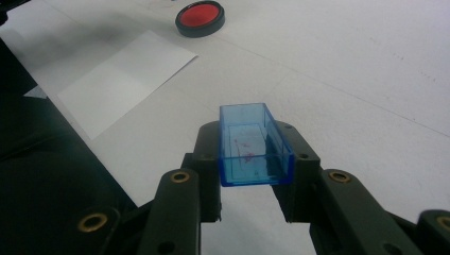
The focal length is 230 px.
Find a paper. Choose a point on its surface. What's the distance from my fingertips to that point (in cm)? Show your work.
Where the fingertips would meet: at (242, 140), depth ≈ 11.2 cm
Paper: at (109, 90), depth ≈ 27.7 cm
Forward = object depth - fingertip depth = 27.7 - 11.2 = 16.5 cm
Right of the fingertips ≈ -14.7 cm
Down from the fingertips ≈ -5.0 cm
Straight-line distance = sqrt(forward^2 + right^2 + down^2) = sqrt(16.5^2 + (-14.7)^2 + (-5.0)^2) = 22.7 cm
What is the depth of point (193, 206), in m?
0.059
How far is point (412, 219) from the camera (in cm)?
15.1
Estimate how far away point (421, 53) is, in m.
0.229
